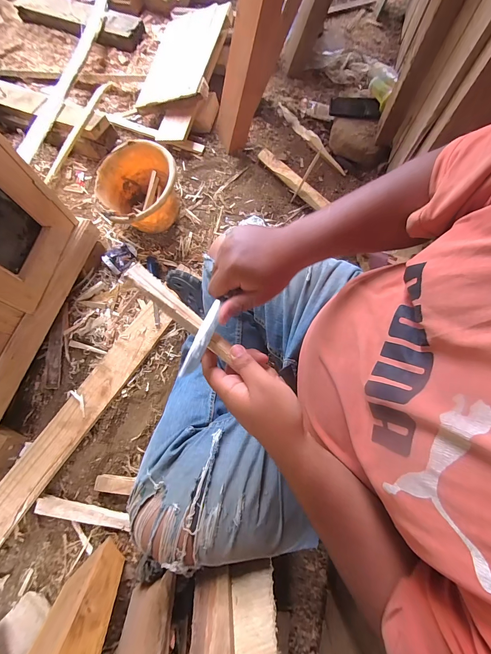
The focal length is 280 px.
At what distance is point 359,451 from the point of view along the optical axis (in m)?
0.30

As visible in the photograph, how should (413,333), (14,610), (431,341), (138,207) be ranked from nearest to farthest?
(431,341) < (413,333) < (14,610) < (138,207)

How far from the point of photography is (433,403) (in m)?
0.23

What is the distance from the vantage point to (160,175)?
2.974 feet

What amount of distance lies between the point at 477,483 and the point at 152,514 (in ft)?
1.38

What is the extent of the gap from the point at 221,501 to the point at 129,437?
1.392 ft

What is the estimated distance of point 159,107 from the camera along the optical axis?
1007mm

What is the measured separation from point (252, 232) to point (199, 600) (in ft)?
1.76

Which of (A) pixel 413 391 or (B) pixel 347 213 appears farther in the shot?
(B) pixel 347 213

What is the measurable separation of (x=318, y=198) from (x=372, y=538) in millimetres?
823

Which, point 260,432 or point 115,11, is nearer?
point 260,432

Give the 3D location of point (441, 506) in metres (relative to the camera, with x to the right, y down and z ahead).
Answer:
(0.143, 0.131, 0.202)

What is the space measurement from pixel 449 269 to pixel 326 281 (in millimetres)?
285

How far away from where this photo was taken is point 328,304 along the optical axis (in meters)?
0.43

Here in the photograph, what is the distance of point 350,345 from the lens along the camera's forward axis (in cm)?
34.8

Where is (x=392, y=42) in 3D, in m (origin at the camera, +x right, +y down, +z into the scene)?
(0.560, -1.085, 1.063)

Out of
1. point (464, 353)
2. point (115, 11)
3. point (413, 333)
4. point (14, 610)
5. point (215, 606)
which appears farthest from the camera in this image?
point (115, 11)

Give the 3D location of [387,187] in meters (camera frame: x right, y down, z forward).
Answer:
(0.183, -0.179, 0.360)

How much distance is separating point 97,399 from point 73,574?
0.37 metres

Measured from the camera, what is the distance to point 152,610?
501 millimetres

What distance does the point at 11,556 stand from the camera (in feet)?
2.17

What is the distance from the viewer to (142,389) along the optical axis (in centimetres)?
78.4

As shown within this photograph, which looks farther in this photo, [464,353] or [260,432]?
[260,432]
